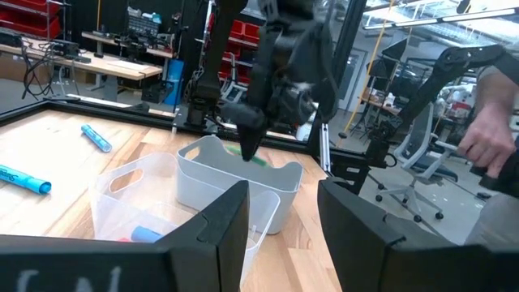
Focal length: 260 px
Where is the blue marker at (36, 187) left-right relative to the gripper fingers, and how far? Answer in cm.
left by 31.9
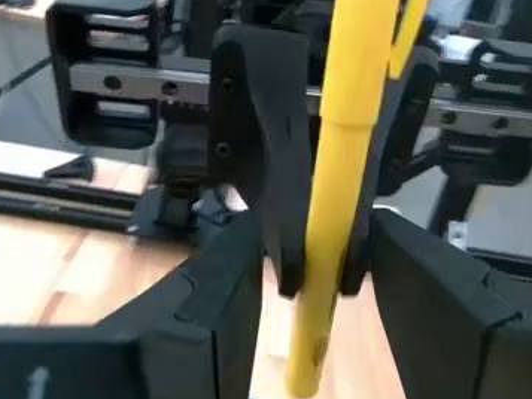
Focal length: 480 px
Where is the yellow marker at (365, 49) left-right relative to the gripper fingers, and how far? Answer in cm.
right by 0.6
